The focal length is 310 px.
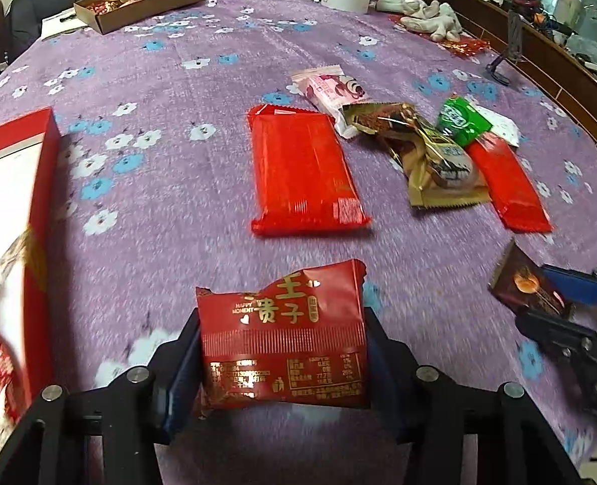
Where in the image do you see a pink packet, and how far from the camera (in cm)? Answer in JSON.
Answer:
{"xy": [332, 93], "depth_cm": 21.4}

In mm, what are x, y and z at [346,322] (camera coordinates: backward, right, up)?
(-100, 16, -26)

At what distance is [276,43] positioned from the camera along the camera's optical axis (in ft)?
0.974

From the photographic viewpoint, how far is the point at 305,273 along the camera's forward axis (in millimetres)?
108

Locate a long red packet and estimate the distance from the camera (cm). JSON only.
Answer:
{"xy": [305, 171], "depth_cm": 16.6}

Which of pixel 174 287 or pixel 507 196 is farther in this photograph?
pixel 507 196

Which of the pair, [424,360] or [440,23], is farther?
[440,23]

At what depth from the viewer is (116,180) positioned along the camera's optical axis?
0.548 ft

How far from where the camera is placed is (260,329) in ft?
0.316

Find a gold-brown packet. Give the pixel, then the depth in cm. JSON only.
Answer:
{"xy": [428, 156], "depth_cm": 17.2}

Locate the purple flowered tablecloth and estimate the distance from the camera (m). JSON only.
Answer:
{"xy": [177, 96], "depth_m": 0.223}

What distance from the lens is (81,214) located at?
5.88 inches

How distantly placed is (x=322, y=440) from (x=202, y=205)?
13.2cm

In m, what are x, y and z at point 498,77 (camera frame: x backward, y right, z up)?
(-0.370, 0.329, 0.261)

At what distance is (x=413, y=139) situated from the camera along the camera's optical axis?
183 millimetres

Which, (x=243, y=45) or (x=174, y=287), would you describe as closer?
(x=174, y=287)

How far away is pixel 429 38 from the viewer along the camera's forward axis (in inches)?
15.87

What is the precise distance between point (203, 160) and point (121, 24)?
380mm

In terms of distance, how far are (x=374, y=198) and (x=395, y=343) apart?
4.30 inches

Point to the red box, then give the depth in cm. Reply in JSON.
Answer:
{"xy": [46, 186], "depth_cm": 14.2}

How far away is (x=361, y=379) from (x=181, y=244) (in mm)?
107

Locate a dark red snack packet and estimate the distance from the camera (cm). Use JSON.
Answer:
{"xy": [285, 342], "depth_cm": 9.5}

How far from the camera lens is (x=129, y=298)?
0.129m
